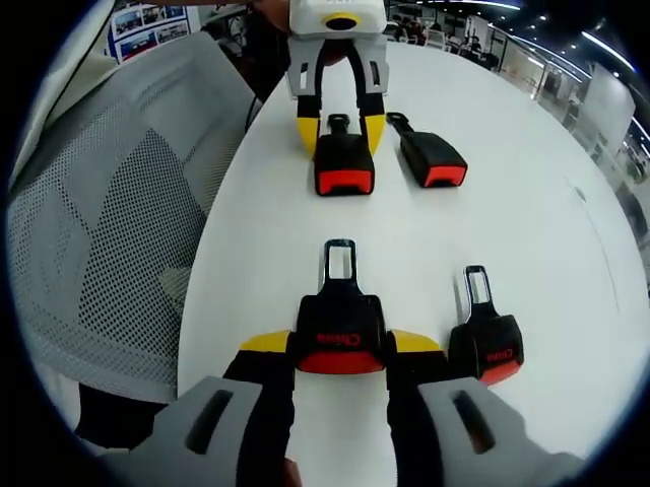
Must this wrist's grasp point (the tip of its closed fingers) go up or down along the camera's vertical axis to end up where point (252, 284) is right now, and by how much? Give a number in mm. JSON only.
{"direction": "up", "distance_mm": 30}

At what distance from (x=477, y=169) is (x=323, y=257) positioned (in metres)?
0.23

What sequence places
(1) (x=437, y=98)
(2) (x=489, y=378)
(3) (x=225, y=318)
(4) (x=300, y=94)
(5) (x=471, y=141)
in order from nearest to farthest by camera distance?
(2) (x=489, y=378), (3) (x=225, y=318), (4) (x=300, y=94), (5) (x=471, y=141), (1) (x=437, y=98)

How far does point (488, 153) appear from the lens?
24.3cm

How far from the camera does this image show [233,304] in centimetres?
13.8

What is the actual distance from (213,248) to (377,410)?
0.571 feet

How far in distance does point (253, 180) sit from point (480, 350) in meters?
0.24

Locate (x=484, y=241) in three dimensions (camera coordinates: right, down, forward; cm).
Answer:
(14.1, 0.1, 16.2)

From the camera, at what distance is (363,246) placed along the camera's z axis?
163 mm

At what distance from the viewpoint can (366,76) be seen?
0.502 ft

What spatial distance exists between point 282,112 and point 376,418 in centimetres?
39.3

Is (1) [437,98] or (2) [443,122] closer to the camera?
(2) [443,122]

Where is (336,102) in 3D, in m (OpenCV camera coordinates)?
(0.009, -0.234, 0.311)

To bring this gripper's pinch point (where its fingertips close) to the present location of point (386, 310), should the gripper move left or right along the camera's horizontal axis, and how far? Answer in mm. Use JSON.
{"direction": "right", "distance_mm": 33}

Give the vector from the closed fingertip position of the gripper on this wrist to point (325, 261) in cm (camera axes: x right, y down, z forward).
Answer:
(-0.8, -4.8, 2.6)

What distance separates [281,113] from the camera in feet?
0.97

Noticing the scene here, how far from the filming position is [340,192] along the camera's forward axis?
183 millimetres

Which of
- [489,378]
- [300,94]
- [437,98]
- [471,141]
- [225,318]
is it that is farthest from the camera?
[437,98]

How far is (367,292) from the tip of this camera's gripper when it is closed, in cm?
3.8

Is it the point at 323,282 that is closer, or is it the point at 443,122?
the point at 323,282

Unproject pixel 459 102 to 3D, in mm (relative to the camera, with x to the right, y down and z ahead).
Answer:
(281, -304, 337)

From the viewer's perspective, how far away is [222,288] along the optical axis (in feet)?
0.47

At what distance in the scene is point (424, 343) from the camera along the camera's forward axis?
0.290 feet

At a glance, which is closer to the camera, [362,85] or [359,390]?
[359,390]

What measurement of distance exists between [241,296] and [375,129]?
188 millimetres

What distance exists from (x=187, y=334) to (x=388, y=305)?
150mm

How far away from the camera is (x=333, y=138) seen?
0.629 ft
